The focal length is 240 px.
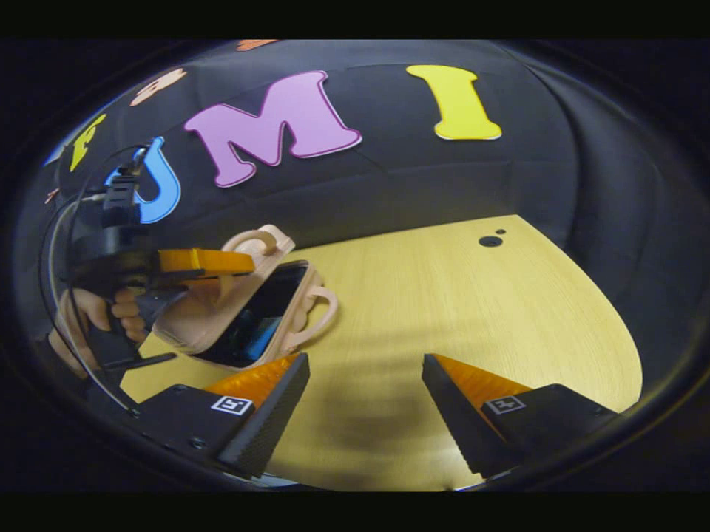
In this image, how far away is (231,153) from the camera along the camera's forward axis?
45.0cm

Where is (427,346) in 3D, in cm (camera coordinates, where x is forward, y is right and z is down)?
(31.6, 10.5, 13.3)

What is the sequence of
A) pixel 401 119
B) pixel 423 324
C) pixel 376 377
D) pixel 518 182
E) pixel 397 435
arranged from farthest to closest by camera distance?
pixel 518 182 > pixel 401 119 > pixel 423 324 > pixel 376 377 > pixel 397 435

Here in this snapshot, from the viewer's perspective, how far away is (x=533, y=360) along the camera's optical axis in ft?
0.74

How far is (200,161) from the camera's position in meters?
0.46

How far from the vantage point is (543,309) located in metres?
0.28

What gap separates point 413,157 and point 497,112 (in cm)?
26.1

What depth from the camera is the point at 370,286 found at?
481mm

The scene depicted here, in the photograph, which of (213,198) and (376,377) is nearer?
(376,377)

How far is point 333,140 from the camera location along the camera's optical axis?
1.462 feet

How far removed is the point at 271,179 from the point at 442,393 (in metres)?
0.57

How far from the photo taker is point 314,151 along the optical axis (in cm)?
46.3

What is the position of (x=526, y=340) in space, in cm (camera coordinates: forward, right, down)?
(25.6, 24.3, 11.8)

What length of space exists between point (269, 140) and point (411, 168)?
33.2 cm

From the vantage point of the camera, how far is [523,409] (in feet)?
0.19

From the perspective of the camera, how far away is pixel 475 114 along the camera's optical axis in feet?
1.24

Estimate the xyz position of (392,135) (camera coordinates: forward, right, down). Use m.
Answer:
(0.437, 0.079, -0.321)

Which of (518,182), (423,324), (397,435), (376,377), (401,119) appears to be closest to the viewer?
(397,435)

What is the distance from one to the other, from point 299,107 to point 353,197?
28.2cm

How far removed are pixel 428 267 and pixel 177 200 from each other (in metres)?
0.70

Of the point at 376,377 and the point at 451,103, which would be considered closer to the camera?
the point at 376,377

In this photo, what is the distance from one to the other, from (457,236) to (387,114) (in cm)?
36.5

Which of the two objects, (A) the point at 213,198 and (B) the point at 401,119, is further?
(A) the point at 213,198
